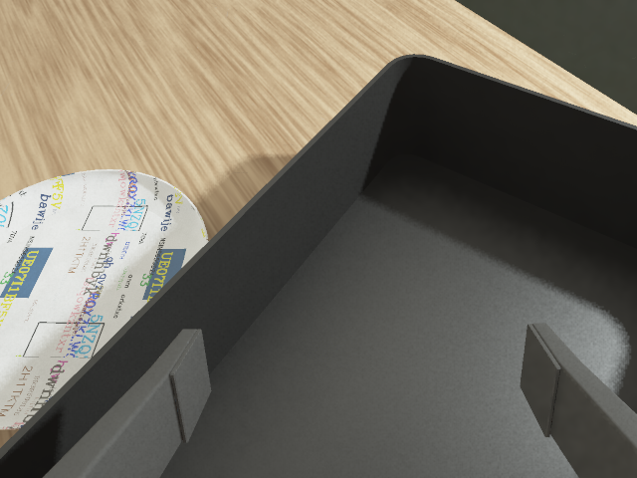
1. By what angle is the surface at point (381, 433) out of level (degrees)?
0 degrees
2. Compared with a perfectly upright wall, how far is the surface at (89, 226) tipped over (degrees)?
90 degrees
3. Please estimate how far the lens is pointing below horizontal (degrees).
54 degrees
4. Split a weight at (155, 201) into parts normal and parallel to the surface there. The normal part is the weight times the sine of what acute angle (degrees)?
67 degrees
